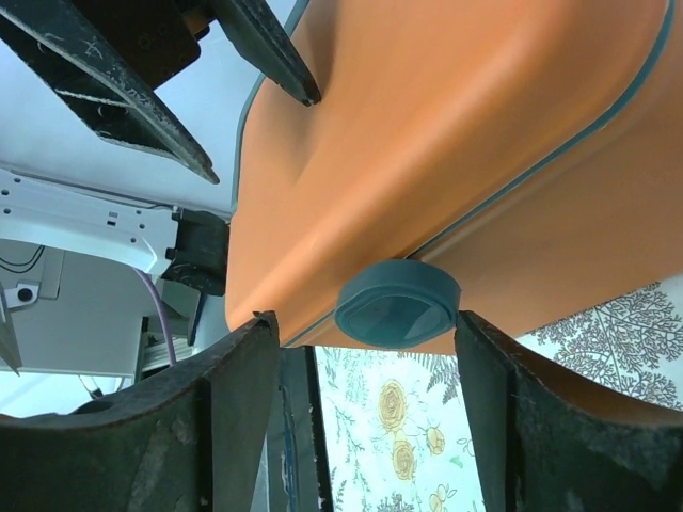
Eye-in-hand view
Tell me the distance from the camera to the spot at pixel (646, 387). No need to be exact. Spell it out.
one hundred ninety-two millimetres
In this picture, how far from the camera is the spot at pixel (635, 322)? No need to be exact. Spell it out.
two hundred two millimetres
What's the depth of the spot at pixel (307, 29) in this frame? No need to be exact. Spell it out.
two hundred two millimetres
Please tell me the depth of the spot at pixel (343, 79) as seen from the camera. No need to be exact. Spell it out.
one hundred fifty-five millimetres
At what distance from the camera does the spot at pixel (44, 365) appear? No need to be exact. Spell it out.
two thousand two hundred forty-one millimetres
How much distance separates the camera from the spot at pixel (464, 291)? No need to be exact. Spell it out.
one hundred eighty-one millimetres
